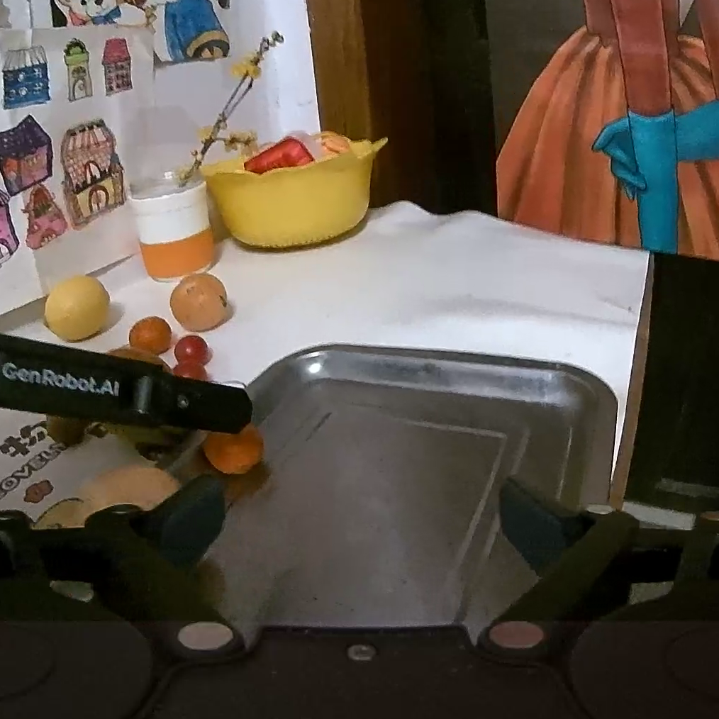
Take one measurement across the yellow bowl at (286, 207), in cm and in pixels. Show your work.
Actual span ~ 16.5 cm
Edge pixels: (218, 210), (369, 187)
Apparent span = sqrt((369 - 218)**2 + (210 - 187)**2) = 153 px
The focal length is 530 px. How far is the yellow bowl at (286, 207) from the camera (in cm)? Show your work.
Distance from the camera = focal length * actual span / apparent span = 530 * 16.5 / 153 = 57.2 cm
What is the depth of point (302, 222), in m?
0.539
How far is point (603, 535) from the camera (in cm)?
8.1
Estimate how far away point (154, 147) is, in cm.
53.1
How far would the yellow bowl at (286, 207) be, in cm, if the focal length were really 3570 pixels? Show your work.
Distance from the camera = focal length * actual span / apparent span = 3570 * 16.5 / 153 = 385.0 cm
